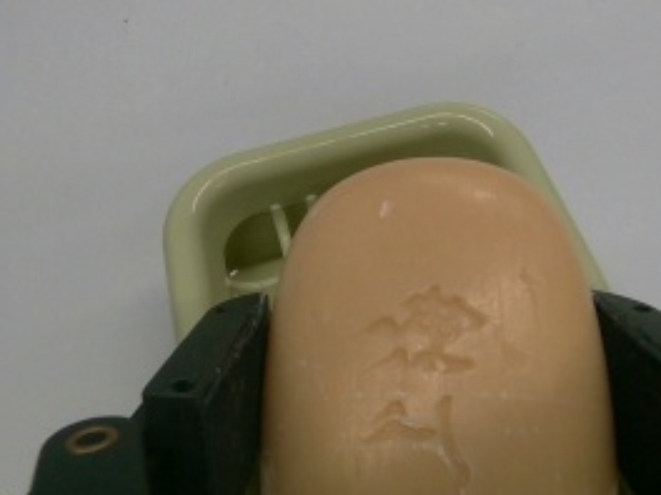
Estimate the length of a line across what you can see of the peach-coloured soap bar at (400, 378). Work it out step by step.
True size ≈ 4.9 cm
Opposite edges: (269, 378), (604, 378)
Size in the image = 604 − 269 = 335 px
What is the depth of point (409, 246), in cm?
7.8
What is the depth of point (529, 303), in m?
0.076
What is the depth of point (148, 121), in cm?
17.0
